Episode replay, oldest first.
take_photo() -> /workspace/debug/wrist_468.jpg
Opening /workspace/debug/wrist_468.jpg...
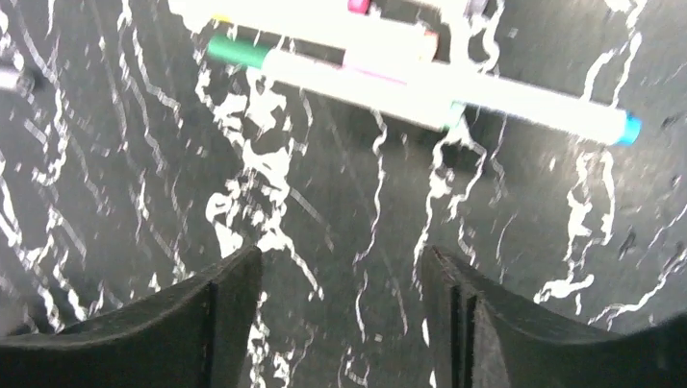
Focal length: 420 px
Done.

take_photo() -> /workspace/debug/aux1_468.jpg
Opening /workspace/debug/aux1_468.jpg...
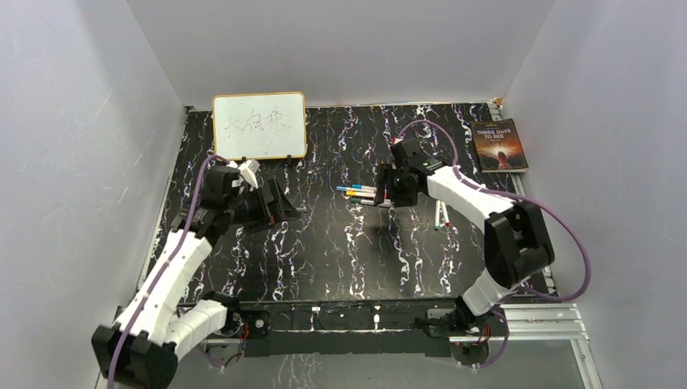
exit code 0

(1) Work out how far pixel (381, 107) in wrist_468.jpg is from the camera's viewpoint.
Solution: Roughly 19.1 centimeters.
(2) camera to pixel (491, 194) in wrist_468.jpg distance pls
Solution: Roughly 19.5 centimeters.
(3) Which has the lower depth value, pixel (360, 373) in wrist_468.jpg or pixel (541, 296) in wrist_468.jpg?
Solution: Pixel (541, 296) in wrist_468.jpg.
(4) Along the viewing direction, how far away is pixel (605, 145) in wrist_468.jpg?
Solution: Roughly 16.9 centimeters.
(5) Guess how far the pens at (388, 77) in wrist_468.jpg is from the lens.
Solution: Roughly 18.1 centimeters.
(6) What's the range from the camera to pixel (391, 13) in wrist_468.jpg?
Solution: Roughly 17.7 centimeters.
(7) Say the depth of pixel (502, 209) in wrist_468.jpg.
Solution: Roughly 19.6 centimeters.
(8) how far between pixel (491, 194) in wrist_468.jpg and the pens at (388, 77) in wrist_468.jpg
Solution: Roughly 7.3 centimeters.
